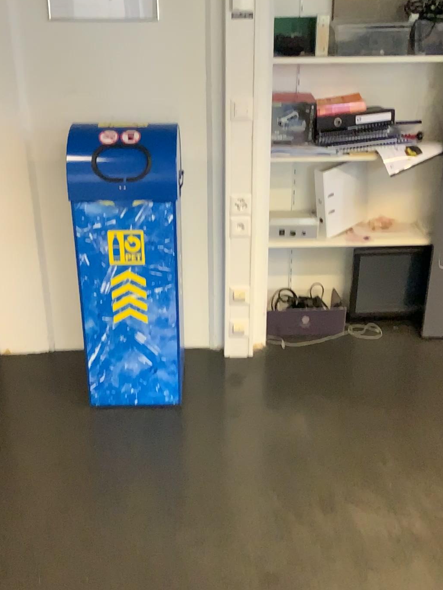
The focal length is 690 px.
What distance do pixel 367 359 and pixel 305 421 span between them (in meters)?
0.58

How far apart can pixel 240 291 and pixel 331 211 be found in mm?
580

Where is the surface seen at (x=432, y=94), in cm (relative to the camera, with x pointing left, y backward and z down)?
(-94, -306, -90)

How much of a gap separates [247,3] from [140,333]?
128 cm

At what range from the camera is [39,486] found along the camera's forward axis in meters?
2.32

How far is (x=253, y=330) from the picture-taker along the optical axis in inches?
122

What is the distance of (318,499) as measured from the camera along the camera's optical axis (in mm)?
2259

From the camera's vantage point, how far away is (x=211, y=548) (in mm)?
2066

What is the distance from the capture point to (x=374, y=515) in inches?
86.2

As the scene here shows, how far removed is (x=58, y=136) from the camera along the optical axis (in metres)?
2.77

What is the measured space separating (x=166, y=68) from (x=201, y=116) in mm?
234

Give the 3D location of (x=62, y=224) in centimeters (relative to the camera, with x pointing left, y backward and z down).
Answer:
(68, -294, -30)

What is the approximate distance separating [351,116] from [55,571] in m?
2.08

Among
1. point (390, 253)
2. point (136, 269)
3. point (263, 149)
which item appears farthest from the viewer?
point (390, 253)

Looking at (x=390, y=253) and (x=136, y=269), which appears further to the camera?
(x=390, y=253)

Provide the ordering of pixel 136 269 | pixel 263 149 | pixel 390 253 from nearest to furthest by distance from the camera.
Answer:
pixel 136 269
pixel 263 149
pixel 390 253

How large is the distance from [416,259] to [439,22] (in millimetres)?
1057

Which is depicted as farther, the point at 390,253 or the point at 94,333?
the point at 390,253

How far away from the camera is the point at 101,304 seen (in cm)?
256

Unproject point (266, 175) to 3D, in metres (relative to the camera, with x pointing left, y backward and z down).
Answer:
(-0.21, -3.23, -0.56)

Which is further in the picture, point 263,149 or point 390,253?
point 390,253

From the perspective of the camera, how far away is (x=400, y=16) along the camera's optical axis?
291cm

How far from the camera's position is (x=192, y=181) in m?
2.88
